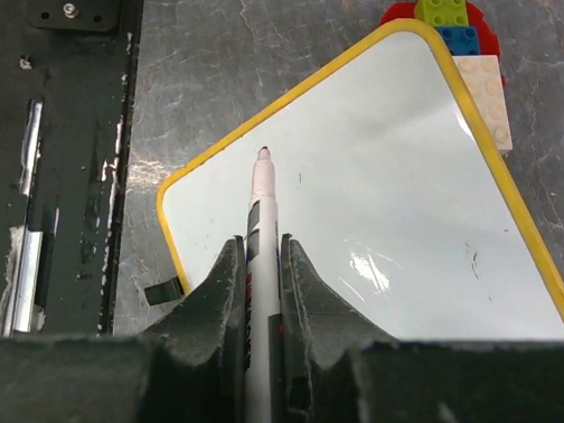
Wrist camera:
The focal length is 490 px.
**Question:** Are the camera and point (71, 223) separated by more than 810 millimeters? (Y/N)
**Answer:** N

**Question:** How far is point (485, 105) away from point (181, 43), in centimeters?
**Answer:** 22.9 centimeters

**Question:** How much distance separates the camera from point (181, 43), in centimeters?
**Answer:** 37.6 centimeters

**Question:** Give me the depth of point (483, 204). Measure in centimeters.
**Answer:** 21.1 centimeters

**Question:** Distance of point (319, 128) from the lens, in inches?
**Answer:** 9.8 inches

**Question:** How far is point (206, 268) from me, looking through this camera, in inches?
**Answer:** 12.1 inches

